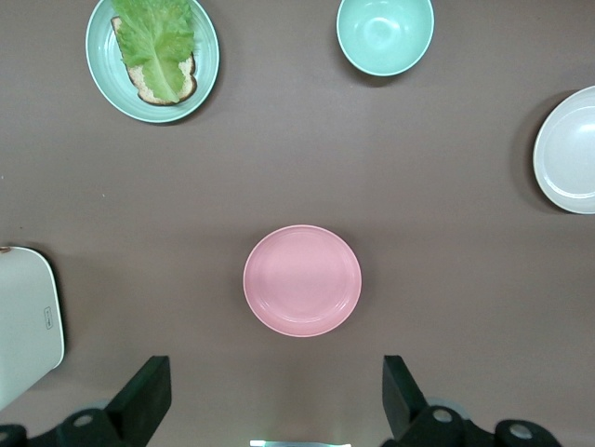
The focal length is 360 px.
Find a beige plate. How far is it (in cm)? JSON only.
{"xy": [568, 149], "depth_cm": 56.6}
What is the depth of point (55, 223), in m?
0.61
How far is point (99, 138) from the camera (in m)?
0.58
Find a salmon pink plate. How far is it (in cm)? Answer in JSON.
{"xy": [303, 279], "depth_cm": 62.4}
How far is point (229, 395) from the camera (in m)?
0.67
